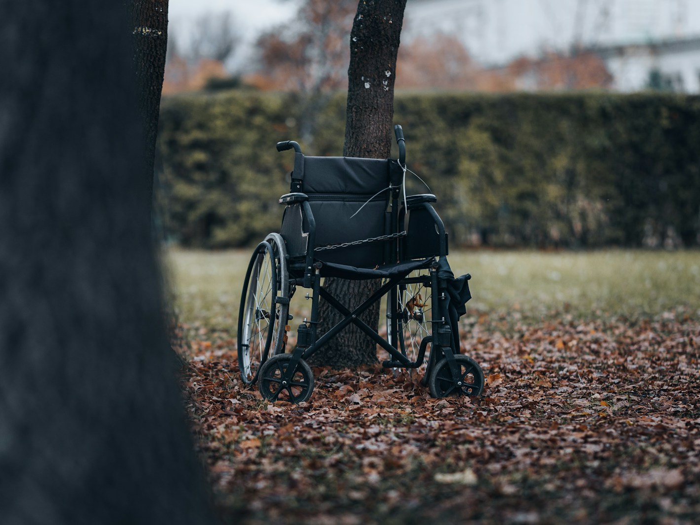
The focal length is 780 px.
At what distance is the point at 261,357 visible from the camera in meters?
4.47

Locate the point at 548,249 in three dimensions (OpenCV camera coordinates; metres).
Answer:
(3.75, -0.24, 14.66)

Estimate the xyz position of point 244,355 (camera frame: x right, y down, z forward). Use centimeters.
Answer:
(-63, 56, 464)

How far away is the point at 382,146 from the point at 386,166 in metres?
0.41

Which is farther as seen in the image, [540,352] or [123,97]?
[540,352]

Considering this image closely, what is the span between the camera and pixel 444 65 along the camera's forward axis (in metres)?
38.6

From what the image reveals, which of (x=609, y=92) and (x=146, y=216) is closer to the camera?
(x=146, y=216)

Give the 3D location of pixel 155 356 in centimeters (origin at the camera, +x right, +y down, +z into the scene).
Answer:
(-54, 26, 215)

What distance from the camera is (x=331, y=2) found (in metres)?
18.9

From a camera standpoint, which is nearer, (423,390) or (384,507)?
(384,507)

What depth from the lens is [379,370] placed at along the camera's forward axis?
4991 millimetres

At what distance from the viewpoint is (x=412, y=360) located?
17.0ft

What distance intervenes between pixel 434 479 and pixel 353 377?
1.98 metres

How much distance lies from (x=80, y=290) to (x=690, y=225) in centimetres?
1419

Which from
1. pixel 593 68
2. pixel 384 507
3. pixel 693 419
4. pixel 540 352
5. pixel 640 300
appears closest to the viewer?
pixel 384 507

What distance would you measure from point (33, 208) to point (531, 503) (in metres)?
1.81

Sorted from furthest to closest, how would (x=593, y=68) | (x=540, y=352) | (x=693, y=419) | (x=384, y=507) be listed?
(x=593, y=68) > (x=540, y=352) > (x=693, y=419) > (x=384, y=507)

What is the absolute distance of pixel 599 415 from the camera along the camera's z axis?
150 inches

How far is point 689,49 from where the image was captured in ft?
132

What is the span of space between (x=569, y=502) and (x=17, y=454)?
5.73 ft

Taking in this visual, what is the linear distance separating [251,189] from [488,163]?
455cm

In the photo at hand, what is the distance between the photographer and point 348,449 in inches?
129

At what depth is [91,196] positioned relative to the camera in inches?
79.9
